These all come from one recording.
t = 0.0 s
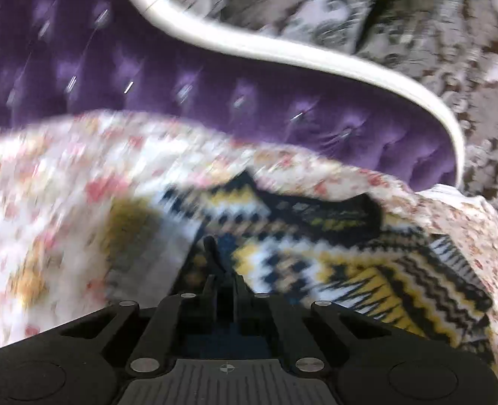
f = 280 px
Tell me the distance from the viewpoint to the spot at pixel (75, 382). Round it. around 4 cm
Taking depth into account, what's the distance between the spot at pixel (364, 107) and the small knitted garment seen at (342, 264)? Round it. around 31 cm
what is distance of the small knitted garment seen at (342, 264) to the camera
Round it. around 23 cm
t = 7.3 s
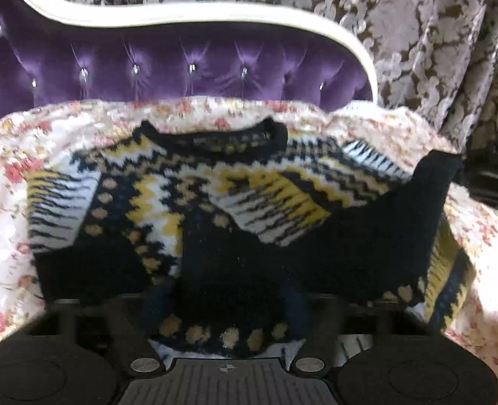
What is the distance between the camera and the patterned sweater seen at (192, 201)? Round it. around 21 cm
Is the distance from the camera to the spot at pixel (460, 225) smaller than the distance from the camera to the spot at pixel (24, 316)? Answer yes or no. no
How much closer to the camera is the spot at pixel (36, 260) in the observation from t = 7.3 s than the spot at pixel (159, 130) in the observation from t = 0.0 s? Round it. 21 cm
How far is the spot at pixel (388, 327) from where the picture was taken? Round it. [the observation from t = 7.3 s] around 8 cm
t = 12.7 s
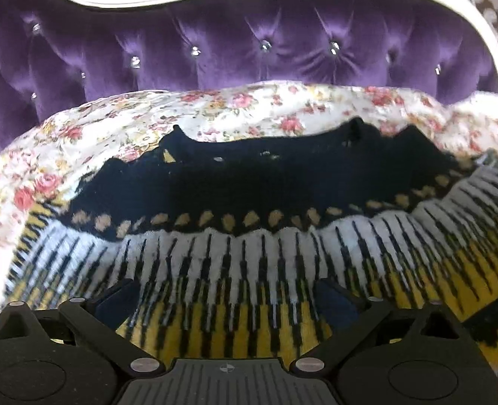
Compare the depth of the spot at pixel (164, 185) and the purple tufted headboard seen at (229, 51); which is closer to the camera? the spot at pixel (164, 185)
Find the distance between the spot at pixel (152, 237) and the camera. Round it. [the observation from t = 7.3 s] around 17 cm
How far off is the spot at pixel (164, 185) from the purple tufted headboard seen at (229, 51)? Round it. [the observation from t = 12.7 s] around 24 cm
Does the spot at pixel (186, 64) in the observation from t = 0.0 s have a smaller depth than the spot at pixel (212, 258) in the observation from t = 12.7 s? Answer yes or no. no
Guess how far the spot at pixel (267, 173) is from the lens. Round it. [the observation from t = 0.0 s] around 33 cm
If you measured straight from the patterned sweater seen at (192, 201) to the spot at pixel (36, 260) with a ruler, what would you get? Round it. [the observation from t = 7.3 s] around 12 cm
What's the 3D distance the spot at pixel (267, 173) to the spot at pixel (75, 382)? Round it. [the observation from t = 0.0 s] around 30 cm
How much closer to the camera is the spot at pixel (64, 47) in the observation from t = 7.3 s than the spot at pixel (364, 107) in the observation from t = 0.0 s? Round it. 11 cm
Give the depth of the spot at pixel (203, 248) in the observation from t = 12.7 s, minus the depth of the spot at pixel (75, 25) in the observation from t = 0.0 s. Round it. -14 cm
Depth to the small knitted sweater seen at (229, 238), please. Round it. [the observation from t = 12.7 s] around 15 cm
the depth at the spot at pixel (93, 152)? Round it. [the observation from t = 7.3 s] around 24 cm
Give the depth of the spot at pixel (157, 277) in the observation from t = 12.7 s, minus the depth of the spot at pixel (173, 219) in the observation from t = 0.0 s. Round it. -8 cm
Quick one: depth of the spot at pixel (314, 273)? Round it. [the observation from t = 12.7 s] around 13 cm
